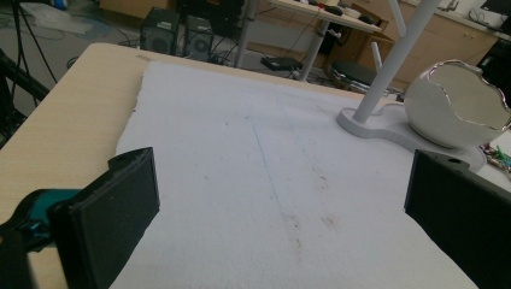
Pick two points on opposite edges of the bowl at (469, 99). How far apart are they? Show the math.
True size ~ 12.6 cm
Edge pixels: (421, 74), (488, 141)
Size in the image = sqrt((488 - 421)**2 + (141 - 74)**2) = 95 px
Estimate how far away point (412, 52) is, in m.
2.78
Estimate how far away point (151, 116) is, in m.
0.27
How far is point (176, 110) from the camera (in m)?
0.29
